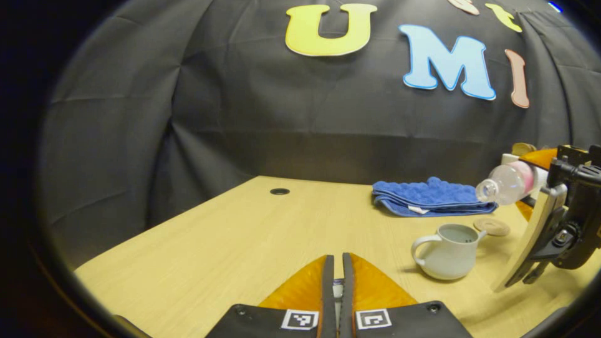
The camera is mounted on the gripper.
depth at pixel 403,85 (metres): 0.54
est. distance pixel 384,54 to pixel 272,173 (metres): 0.63
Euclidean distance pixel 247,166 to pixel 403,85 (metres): 0.65
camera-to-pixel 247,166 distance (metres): 0.75
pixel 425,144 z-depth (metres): 0.56
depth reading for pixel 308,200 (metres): 0.52
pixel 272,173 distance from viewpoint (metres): 0.74
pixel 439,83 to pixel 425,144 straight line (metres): 0.26
